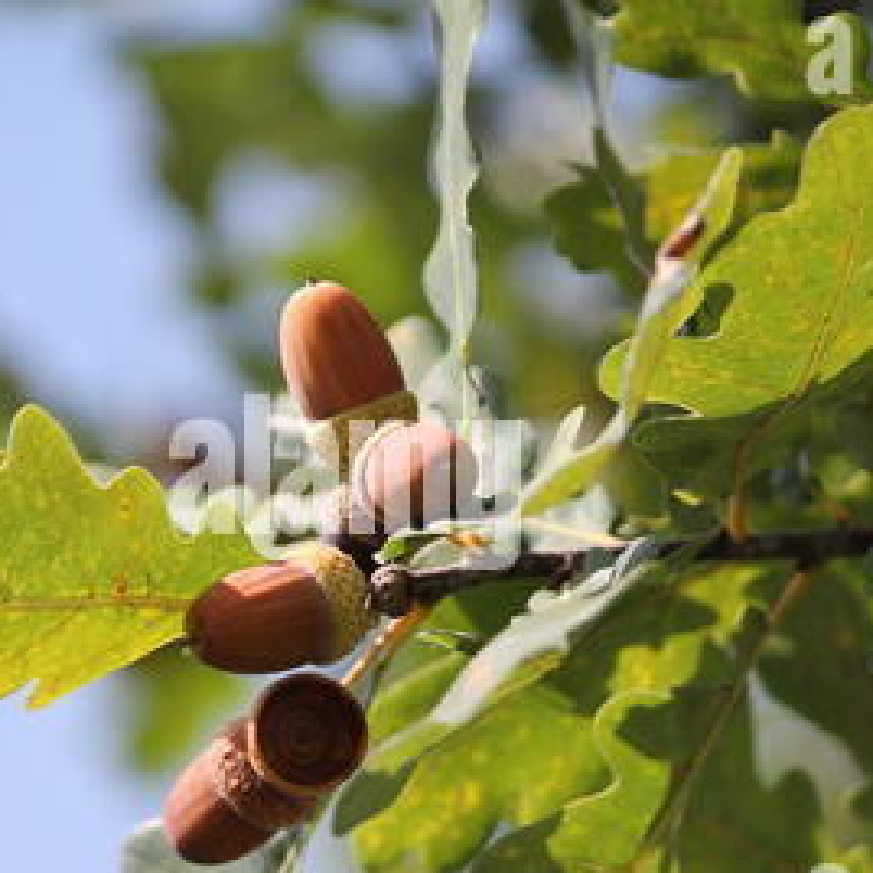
If I'm looking through this camera, how far away is the cluster of acorns?
1) 524 millimetres
2) 3794 millimetres
3) 1014 millimetres
4) 1961 millimetres
-> 1) 524 millimetres
What depth would a depth sensor at the camera report for pixel column 728, row 855?
1) 382 millimetres
2) 677 millimetres
3) 2119 millimetres
4) 1197 millimetres
-> 2) 677 millimetres
Report the depth value at pixel column 311, row 757.
1) 246 millimetres
2) 522 millimetres
-> 2) 522 millimetres
Looking from the camera, how much further away is pixel column 715, row 786 than pixel column 210, row 548?
1) 281 millimetres
2) 125 millimetres
3) 422 millimetres
4) 187 millimetres
-> 2) 125 millimetres
So how far is pixel column 728, row 855 from the cluster of acorns located at column 314, row 584?
1) 762 millimetres
2) 1569 millimetres
3) 370 millimetres
4) 179 millimetres
-> 4) 179 millimetres
what is distance between pixel column 311, row 757 and pixel column 210, row 548
1) 54 millimetres
2) 26 millimetres
3) 37 millimetres
4) 79 millimetres
-> 3) 37 millimetres
